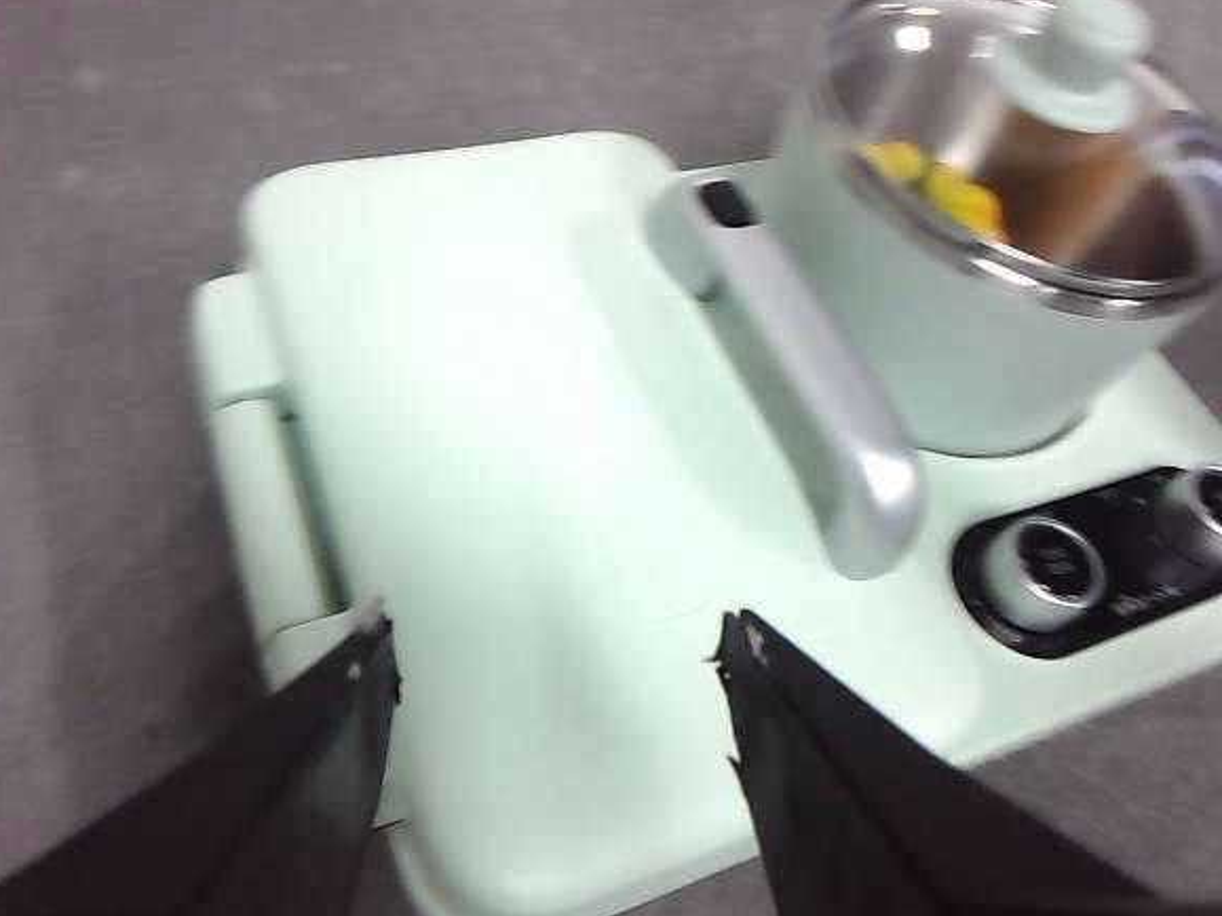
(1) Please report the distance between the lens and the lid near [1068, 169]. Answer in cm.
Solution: Approximately 37 centimeters.
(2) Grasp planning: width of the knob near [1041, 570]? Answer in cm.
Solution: Approximately 4 centimeters.
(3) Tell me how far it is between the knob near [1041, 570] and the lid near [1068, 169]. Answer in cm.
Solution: Approximately 16 centimeters.
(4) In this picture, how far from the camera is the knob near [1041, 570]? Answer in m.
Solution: Approximately 0.31 meters.
